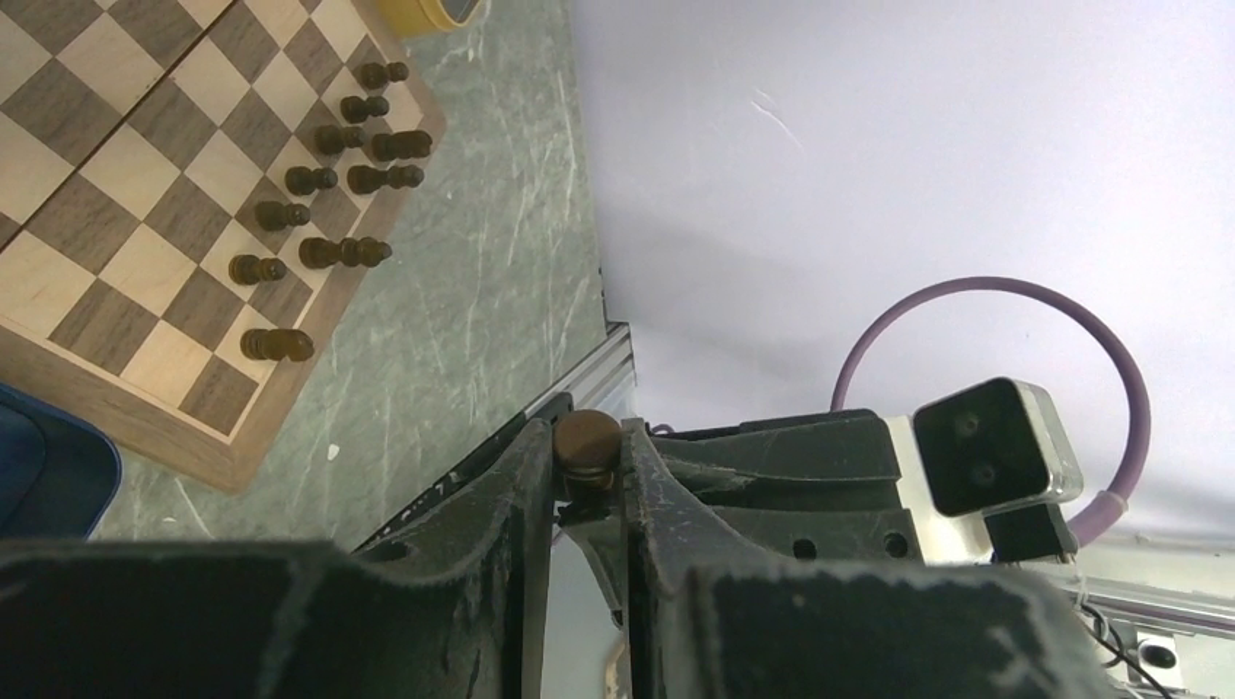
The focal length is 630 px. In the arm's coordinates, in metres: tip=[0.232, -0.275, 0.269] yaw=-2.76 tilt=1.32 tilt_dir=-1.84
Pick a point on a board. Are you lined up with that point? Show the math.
Board: at (125, 309)
Going straight down, the gripper lands at: (37, 391)
Offset right in the picture: about 0.030 m
Offset up in the picture: about 0.033 m
Picture right, in the arm's axes = (cos(yaw), sin(yaw)) = (cos(-2.76), sin(-2.76)) = (-0.928, -0.372)
Picture up, in the arm's axes = (-sin(yaw), cos(yaw)) = (0.372, -0.928)
Move = offset right * picture right + offset up * picture up = 0.030 * (-0.928, -0.372) + 0.033 * (0.372, -0.928) = (-0.016, -0.042) m
Goal = tip + move = (0.232, -0.275) + (-0.016, -0.042) = (0.216, -0.317) m
Distance to move = sqrt((-0.016)^2 + (-0.042)^2) = 0.045 m
Lined up (within 0.02 m)? 0.045 >= 0.02, so no
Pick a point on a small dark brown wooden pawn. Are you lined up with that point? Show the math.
Small dark brown wooden pawn: at (357, 108)
Going straight down, the gripper lands at: (37, 391)
Offset right in the picture: about 0.144 m
Offset up in the picture: about 0.159 m
Picture right, in the arm's axes = (cos(yaw), sin(yaw)) = (cos(-2.76), sin(-2.76)) = (-0.928, -0.372)
Picture up, in the arm's axes = (-sin(yaw), cos(yaw)) = (0.372, -0.928)
Move = offset right * picture right + offset up * picture up = 0.144 * (-0.928, -0.372) + 0.159 * (0.372, -0.928) = (-0.074, -0.201) m
Goal = tip + move = (0.232, -0.275) + (-0.074, -0.201) = (0.158, -0.476) m
Distance to move = sqrt((-0.074)^2 + (-0.201)^2) = 0.214 m
Lined up (within 0.02 m)? 0.214 >= 0.02, so no
